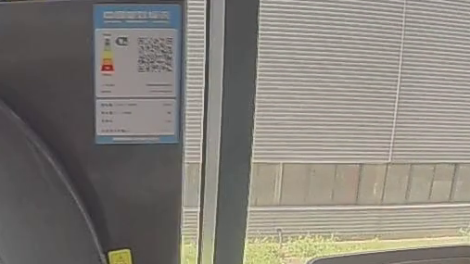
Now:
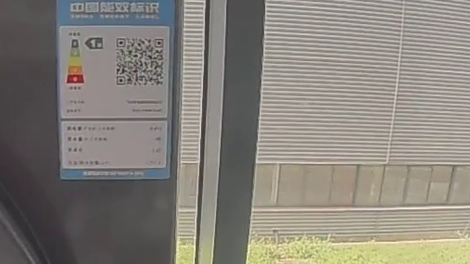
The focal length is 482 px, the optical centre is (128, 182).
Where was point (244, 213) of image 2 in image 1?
[242, 202]
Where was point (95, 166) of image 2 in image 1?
[121, 133]
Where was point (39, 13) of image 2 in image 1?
[80, 18]
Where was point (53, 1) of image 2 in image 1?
[91, 10]
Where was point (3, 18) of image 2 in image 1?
[53, 22]
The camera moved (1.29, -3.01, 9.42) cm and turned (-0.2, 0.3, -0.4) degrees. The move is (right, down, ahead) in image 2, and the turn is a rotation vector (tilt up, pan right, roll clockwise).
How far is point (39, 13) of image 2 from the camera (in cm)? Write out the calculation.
Same point in image 1: (80, 18)
Lens distortion: too large to triangulate
Depth by eye ≈ 26.1 cm
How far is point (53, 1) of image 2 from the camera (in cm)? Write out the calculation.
Same point in image 1: (91, 10)
Lens distortion: too large to triangulate
Depth by eye ≈ 25.8 cm
